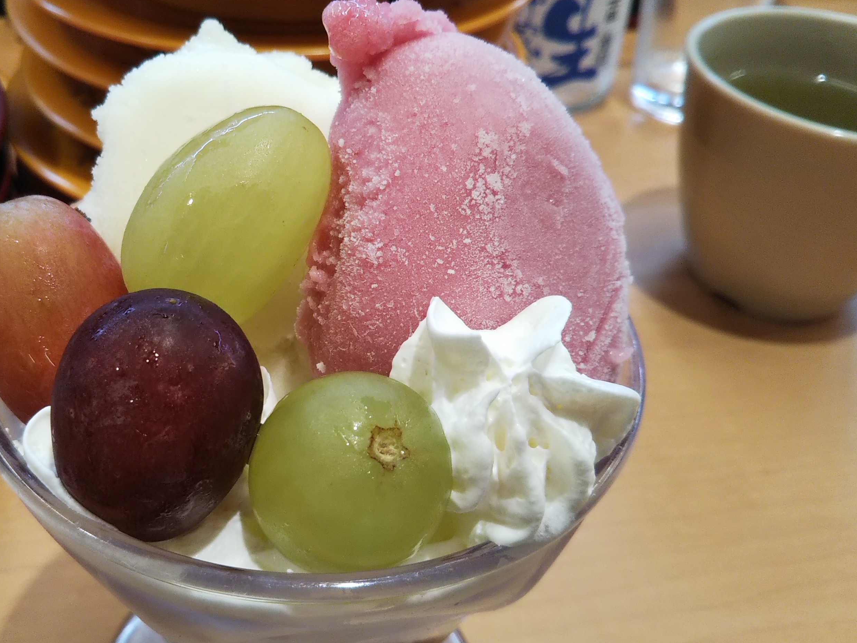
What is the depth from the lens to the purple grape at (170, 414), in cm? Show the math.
Edges: (157, 288), (157, 541)
True size across the line of sight ≈ 2.9 cm
Size in pixels = 541 - 288 = 253 px
Focal length ≈ 980 px
Distance = focal length · true size / size in pixels = 980 · 2.9 / 253 = 11.2 cm
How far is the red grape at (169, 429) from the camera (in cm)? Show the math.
Edges: (157, 288), (157, 540)
True size across the line of sight ≈ 2.9 cm
Size in pixels = 540 - 288 = 252 px
Distance = focal length · true size / size in pixels = 980 · 2.9 / 252 = 11.3 cm
